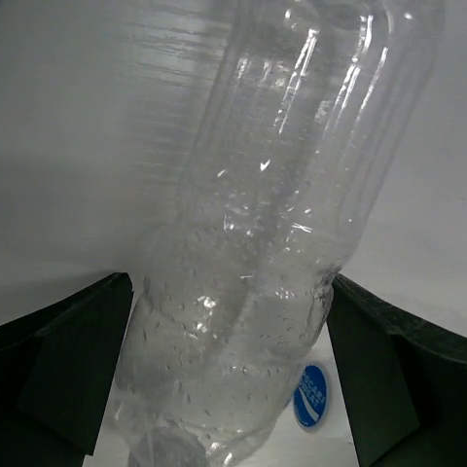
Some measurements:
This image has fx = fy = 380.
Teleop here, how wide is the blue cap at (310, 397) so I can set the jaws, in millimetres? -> 15 millimetres
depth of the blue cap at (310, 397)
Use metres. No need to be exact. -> 0.16 metres
